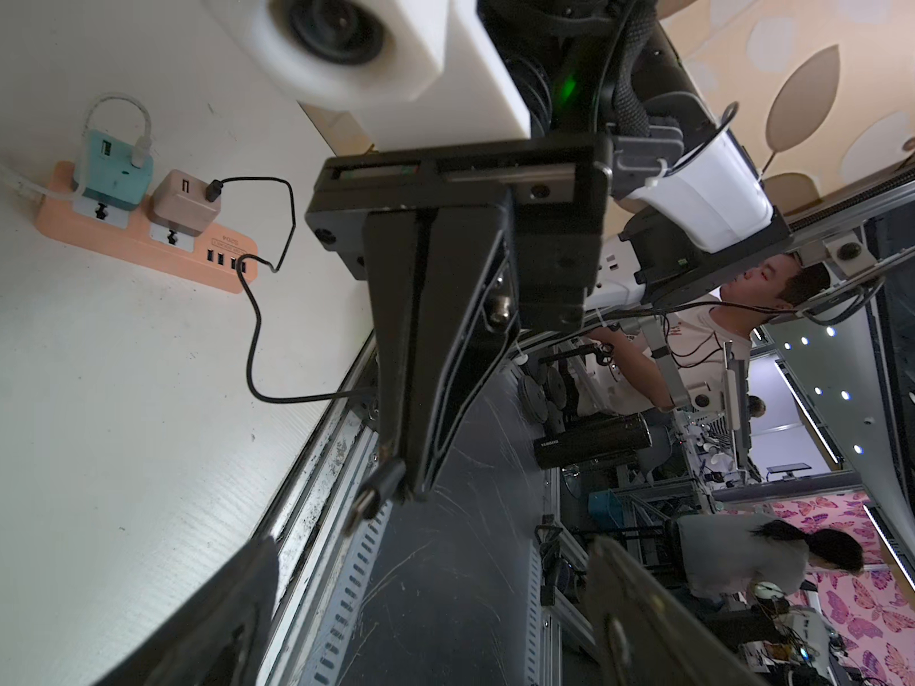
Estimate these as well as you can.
<question>left or right: which way must the orange power strip shift to be centred horizontally in the frame? Answer in JSON.</question>
<answer>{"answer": "right"}</answer>
<question>how far and which way, in camera directions (left/right, up/down, forward/back), is the teal adapter at pixel x=119, y=182 from the orange power strip at pixel x=88, y=224? [inches] Positive means right and up and forward. Answer in JSON.</question>
<answer>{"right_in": 1.1, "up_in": 1.1, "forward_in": -0.2}</answer>
